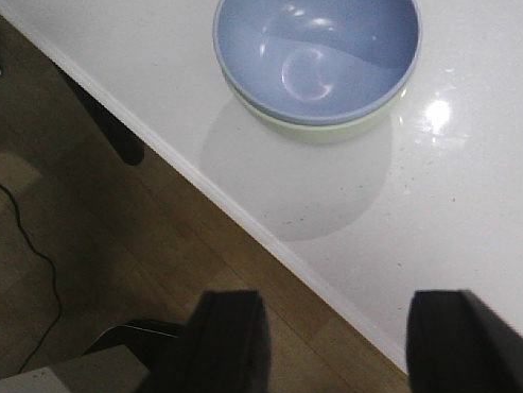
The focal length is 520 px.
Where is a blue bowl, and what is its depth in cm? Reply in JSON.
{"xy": [318, 29], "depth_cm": 39.9}
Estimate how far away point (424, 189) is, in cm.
36.9
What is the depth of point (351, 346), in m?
1.065
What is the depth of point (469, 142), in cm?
38.4
